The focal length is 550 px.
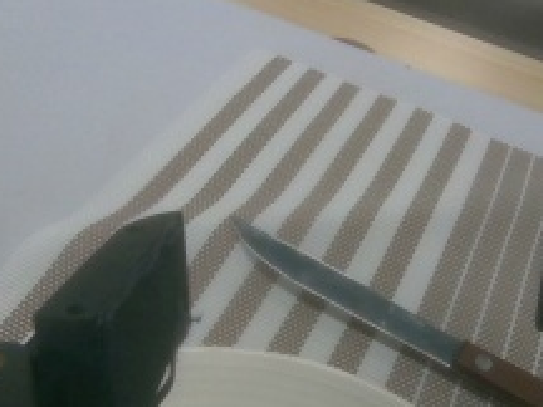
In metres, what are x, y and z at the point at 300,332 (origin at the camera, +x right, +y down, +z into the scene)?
(0.012, 0.051, 0.213)

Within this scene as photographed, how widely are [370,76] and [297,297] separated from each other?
0.17 metres

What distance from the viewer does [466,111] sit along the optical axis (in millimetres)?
312

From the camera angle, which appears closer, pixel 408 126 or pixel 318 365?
pixel 318 365

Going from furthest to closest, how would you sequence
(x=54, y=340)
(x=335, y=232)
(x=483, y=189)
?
(x=483, y=189), (x=335, y=232), (x=54, y=340)

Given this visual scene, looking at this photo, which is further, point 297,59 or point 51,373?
point 297,59

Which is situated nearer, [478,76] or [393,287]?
[393,287]

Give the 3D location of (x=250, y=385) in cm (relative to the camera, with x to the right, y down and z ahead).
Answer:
(-0.6, 5.5, 16.5)

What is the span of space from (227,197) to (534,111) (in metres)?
0.20

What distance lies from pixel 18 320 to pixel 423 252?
167mm

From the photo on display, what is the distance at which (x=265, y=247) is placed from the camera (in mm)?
238

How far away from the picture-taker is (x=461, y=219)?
0.26m

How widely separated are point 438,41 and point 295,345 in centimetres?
28.0

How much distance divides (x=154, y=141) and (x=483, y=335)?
7.08 inches

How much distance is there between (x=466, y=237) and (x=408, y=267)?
0.118 ft

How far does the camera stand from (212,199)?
0.843ft

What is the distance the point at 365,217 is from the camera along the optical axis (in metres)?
0.25

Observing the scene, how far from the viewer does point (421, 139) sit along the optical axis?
0.29 m

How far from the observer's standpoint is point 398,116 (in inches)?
12.06

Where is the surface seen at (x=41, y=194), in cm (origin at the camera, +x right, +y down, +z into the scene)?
(-10.3, -0.4, 25.4)

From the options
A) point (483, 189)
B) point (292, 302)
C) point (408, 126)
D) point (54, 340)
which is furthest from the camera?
point (408, 126)

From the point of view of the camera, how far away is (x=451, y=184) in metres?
0.27

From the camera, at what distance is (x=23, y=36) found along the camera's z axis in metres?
0.33
